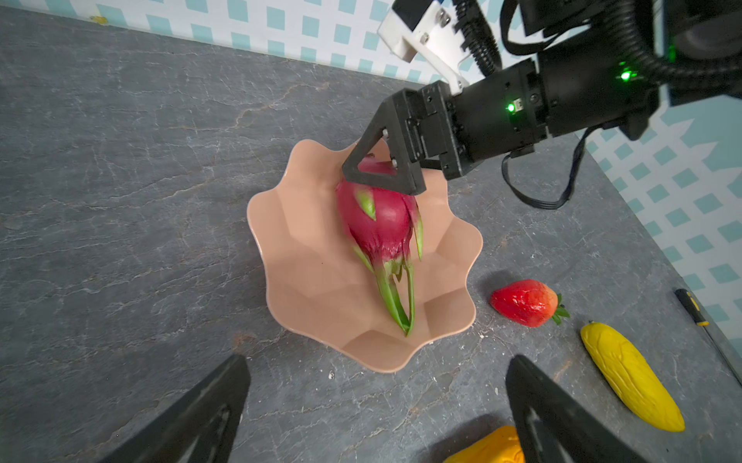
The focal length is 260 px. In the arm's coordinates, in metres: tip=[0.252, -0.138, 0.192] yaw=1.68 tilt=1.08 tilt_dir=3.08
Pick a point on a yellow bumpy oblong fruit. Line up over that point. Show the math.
Yellow bumpy oblong fruit: pixel (622, 364)
Where the gripper would land: (312, 394)
Gap right in the image ≈ 0.373 m
Gap up in the image ≈ 0.027 m
Image right, in the arm's axes = (cos(yaw), sin(yaw)) = (cos(1.68), sin(1.68)) = (-0.109, 0.994)
Image up, in the arm's axes = (-sin(yaw), cos(yaw)) = (-0.994, -0.109)
Move = gap right * image right + gap up * image up = 0.373 * (-0.109, 0.994) + 0.027 * (-0.994, -0.109) = (-0.067, 0.368) m
New position = tip + move = (0.252, -0.138) + (-0.067, 0.368) = (0.185, 0.230) m
Distance to move = sqrt((-0.067)^2 + 0.368^2) = 0.374 m
Already lined up (within 0.02 m)? 0.374 >= 0.02, so no
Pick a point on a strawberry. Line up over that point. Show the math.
Strawberry: pixel (526, 301)
Where the gripper would land: (312, 394)
Gap right in the image ≈ 0.237 m
Gap up in the image ≈ 0.087 m
Image right, in the arm's axes = (cos(yaw), sin(yaw)) = (cos(1.68), sin(1.68)) = (-0.109, 0.994)
Image up, in the arm's axes = (-sin(yaw), cos(yaw)) = (-0.994, -0.109)
Move = gap right * image right + gap up * image up = 0.237 * (-0.109, 0.994) + 0.087 * (-0.994, -0.109) = (-0.112, 0.226) m
New position = tip + move = (0.252, -0.138) + (-0.112, 0.226) = (0.140, 0.088) m
Distance to move = sqrt((-0.112)^2 + 0.226^2) = 0.252 m
Already lined up (within 0.02 m)? 0.252 >= 0.02, so no
